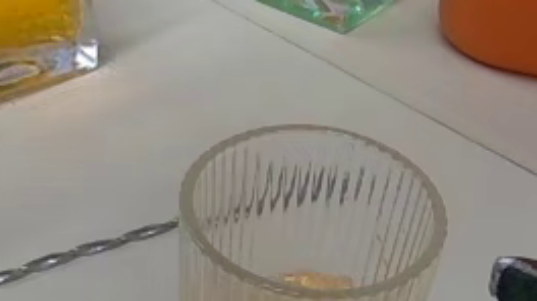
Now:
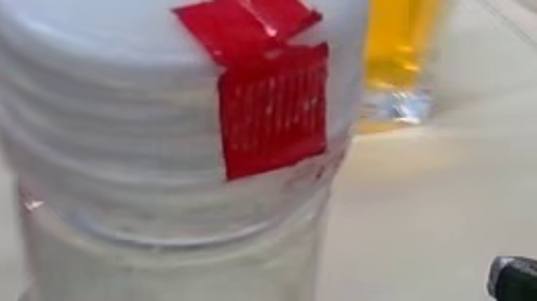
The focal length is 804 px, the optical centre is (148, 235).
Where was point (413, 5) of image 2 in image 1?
out of view
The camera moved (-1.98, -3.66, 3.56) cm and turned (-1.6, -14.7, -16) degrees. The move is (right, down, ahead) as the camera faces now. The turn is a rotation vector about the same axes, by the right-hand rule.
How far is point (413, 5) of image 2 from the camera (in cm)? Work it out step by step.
Same point in image 1: out of view, so can't triangulate
Depth ≈ 32.7 cm
